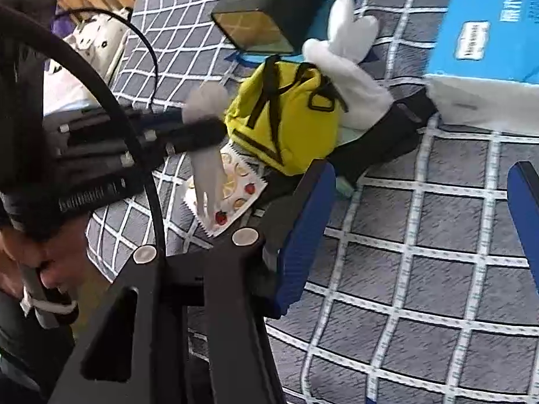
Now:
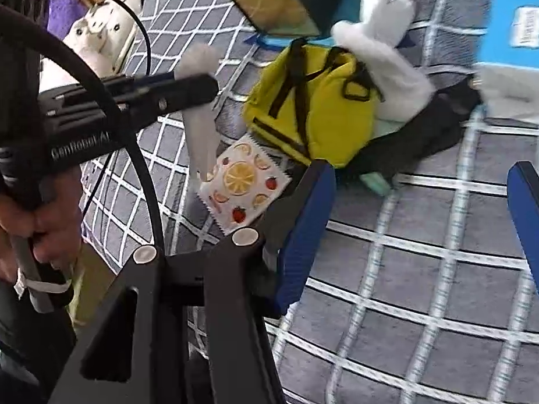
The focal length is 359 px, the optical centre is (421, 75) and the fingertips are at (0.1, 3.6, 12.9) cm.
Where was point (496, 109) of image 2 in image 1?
[449, 116]
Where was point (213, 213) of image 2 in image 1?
[198, 217]
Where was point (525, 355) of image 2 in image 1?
[477, 343]
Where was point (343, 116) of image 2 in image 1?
[310, 125]
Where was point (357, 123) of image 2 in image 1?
[323, 131]
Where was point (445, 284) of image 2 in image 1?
[404, 277]
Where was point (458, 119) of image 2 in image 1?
[415, 126]
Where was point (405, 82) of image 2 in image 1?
[367, 93]
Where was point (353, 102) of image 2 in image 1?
[318, 112]
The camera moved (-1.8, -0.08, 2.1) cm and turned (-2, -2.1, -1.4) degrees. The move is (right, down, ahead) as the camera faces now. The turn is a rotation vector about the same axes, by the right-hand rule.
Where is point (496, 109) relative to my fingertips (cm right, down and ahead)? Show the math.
In image 1: (449, 116)
Lens distortion: small
With the camera's turn undone = (449, 116) rotated by (2, 2.1, 1.4) degrees = (461, 104)
Shift in x = 461 - 496 = -35 px
Pixels from centre = 461 - 421 = 40 px
Depth = (focal length * move right - pixels from centre * move ahead) / shift = (359 * (-1.8) - 40 * 2.1) / (-35) = (-646.2 - 84) / (-35) = -730.2 / (-35) = 20.9 cm
Right of the camera = (x - centre x) * depth / focal length = (496 - 421) * 20.9 / 359 = 4.4 cm
Down from the camera = (y - centre y) * depth / focal length = (109 - 75) * 20.9 / 359 = 2.0 cm
From the fingertips = (right, down, depth) - fingertips = (4.4, 2.0, 20.9) - (0.1, 3.6, 12.9) = (4.3, -1.6, 8.0) cm
Between the fingers? no
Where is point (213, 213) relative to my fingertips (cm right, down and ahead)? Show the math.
In image 1: (198, 217)
Lens distortion: too large to triangulate
Depth ~ 21.1 cm
Right of the camera ~ -14.8 cm
Down from the camera ~ 9.8 cm
From the fingertips = (right, down, depth) - fingertips = (-14.8, 9.8, 21.1) - (0.1, 3.6, 12.9) = (-14.9, 6.2, 8.2) cm
Between the fingers? no
